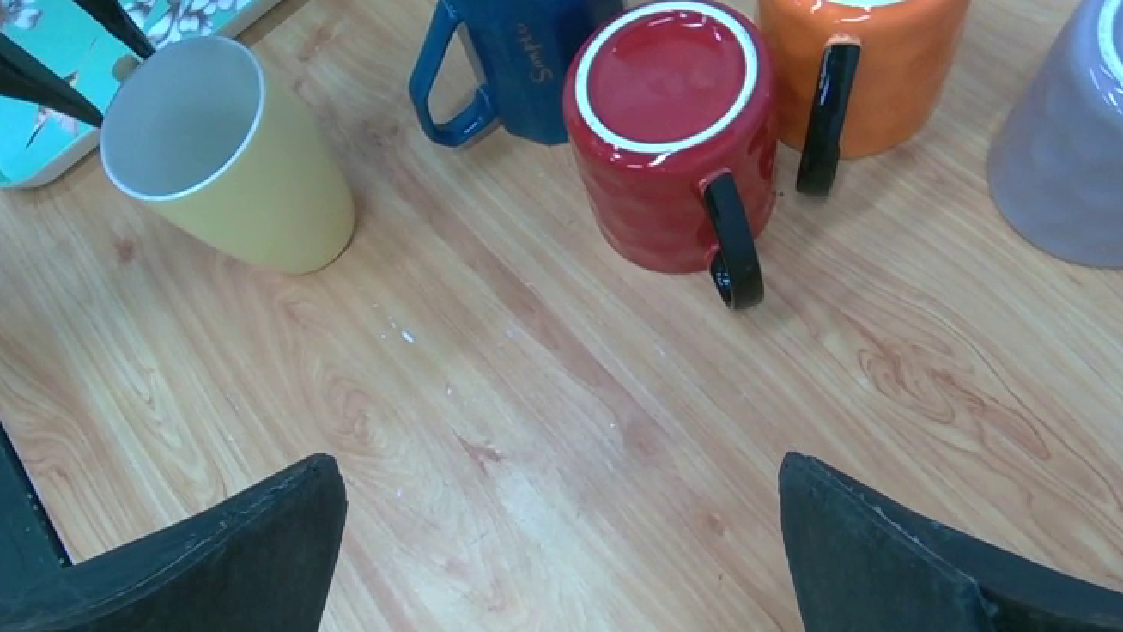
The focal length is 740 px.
**Question:** Which image half, right or left, should the arm drop a lid in so it is on the other side from the handle at (840, 55)?
**Answer:** Left.

**Question:** Which sideways nudge to the handle at (840, 55) is the risky one with the yellow mug at (253, 215) nearby, left or right from the camera's view?
**Answer:** Left.

**Question:** To put the yellow mug at (253, 215) on the opposite side of the red mug at (668, 91) in the camera's view, should it be moved left or right?
**Answer:** Right.

**Question:** Turn the image a quarter turn anticlockwise: which of the yellow mug at (253, 215) or the red mug at (668, 91) is then nearer the left-hand edge?
**Answer:** The red mug.

